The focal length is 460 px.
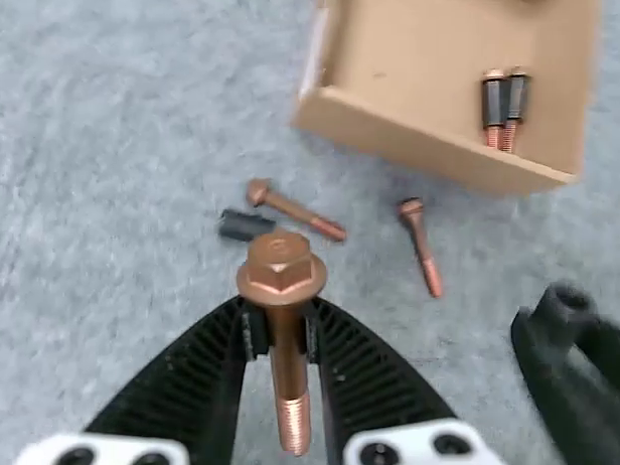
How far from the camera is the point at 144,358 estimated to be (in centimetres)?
27.9

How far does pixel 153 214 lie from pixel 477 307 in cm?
24.4

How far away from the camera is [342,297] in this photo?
0.321m

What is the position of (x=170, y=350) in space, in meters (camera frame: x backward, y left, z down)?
(-0.101, 0.031, 0.026)

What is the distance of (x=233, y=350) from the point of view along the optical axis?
0.106 metres

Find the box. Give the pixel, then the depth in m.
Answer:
(411, 143), 0.300 m

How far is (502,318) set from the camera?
355mm

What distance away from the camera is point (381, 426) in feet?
0.272

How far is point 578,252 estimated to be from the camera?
1.266 feet

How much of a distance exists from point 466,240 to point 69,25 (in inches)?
12.39

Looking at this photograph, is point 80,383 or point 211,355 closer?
point 211,355

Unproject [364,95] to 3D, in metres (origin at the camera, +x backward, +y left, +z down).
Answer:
(-0.343, -0.041, -0.103)

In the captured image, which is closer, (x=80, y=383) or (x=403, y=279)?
(x=80, y=383)

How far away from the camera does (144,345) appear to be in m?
0.280

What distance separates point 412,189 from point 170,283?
18.6 cm

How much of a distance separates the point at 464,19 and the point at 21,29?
326mm

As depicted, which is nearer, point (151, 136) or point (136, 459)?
point (136, 459)

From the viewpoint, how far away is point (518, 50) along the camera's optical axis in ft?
1.187
